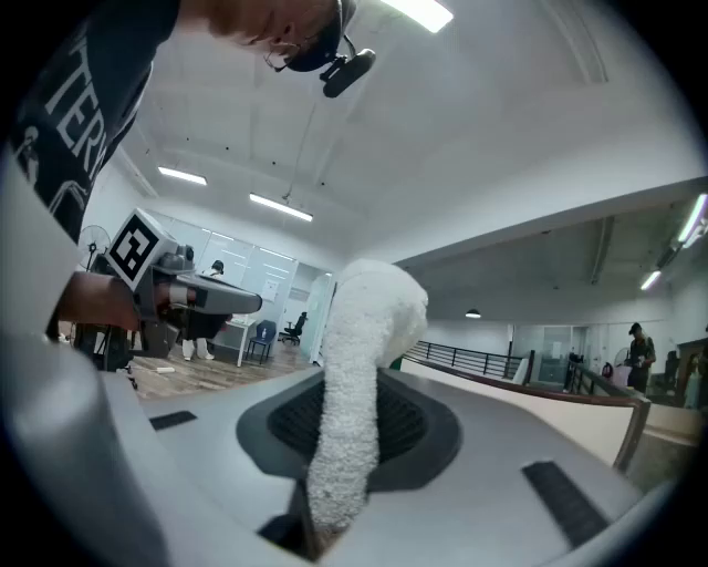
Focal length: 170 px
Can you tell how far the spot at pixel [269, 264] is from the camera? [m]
approx. 3.523 meters
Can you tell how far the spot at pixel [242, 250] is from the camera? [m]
approx. 3.289 meters
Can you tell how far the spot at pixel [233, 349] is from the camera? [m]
approx. 2.910 meters
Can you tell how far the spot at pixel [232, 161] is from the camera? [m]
approx. 2.467 meters
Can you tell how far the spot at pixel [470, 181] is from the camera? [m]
approx. 1.373 meters
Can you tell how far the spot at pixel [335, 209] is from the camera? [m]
approx. 3.604 meters
